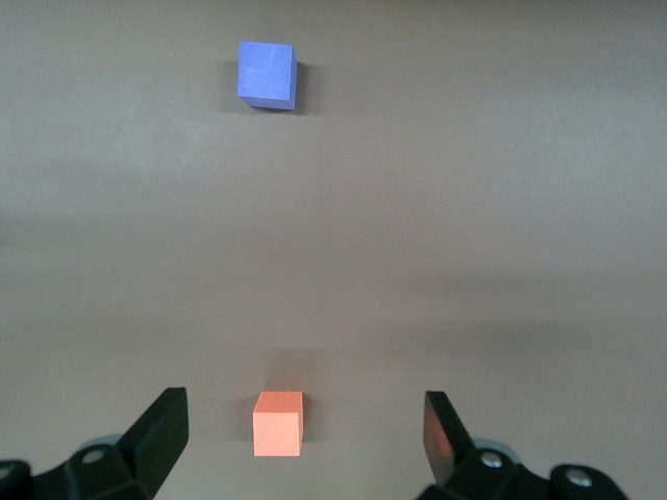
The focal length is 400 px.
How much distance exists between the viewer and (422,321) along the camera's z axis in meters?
0.567

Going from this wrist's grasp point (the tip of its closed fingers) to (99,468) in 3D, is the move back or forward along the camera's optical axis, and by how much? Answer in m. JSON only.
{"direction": "back", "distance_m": 0.062}

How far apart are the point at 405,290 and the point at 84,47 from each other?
522mm

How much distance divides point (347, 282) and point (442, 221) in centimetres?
15.3

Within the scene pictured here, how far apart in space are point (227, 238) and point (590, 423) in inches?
23.39

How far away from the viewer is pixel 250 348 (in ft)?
1.872

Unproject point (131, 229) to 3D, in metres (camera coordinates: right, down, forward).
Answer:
(-0.276, -0.030, 0.542)

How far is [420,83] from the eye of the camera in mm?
517

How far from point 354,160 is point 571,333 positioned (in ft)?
1.293

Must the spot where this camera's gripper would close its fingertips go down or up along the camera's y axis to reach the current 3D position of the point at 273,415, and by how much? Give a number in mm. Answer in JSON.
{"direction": "down", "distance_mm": 155}

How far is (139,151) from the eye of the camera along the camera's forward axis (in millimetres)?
526

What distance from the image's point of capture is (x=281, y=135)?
0.526 metres

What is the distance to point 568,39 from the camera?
511mm

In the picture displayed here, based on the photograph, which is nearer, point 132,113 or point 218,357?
point 132,113

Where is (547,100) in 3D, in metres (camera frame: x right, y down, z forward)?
(0.276, -0.197, 0.522)

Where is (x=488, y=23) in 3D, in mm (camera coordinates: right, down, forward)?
(193, -290, 507)

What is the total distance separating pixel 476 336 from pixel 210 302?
378mm

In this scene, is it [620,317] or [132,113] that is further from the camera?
[620,317]

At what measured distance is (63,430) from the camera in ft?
1.921

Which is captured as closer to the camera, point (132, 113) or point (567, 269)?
point (132, 113)

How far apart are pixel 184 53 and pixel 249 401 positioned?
0.480 meters

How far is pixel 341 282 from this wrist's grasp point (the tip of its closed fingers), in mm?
394

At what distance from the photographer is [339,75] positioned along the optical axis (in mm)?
515

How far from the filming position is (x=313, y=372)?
0.577 metres

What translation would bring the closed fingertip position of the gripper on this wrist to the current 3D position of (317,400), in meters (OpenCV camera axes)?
(-0.017, 0.157, 0.420)
